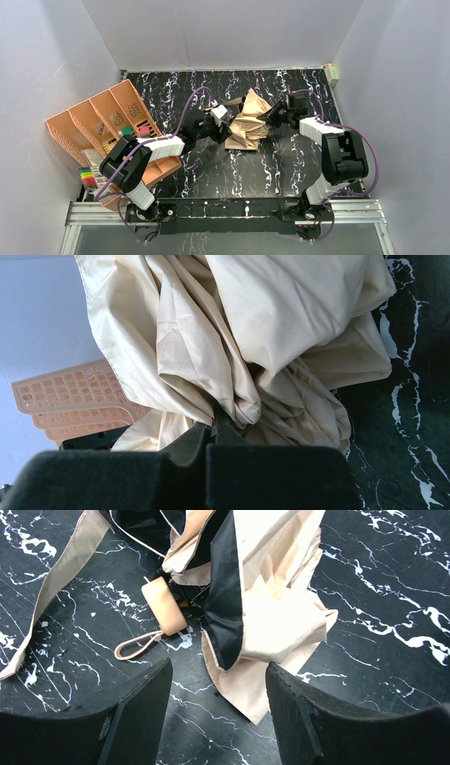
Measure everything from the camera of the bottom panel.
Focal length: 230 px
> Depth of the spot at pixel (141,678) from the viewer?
Approximately 4.5 inches
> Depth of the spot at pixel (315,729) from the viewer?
Approximately 2.9 inches
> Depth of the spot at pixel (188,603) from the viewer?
Approximately 9.6 inches
